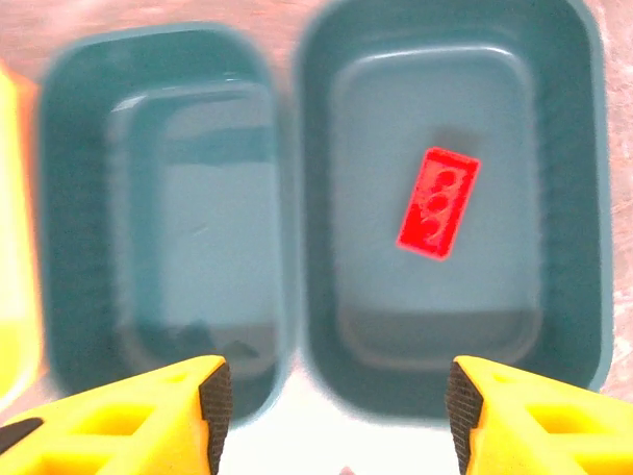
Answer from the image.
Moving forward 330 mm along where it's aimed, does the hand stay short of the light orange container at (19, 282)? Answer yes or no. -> no
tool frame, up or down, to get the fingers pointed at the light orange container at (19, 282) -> down
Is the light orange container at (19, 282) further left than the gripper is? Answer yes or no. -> yes
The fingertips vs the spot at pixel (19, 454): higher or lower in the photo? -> higher
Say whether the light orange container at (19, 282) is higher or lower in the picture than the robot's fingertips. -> higher
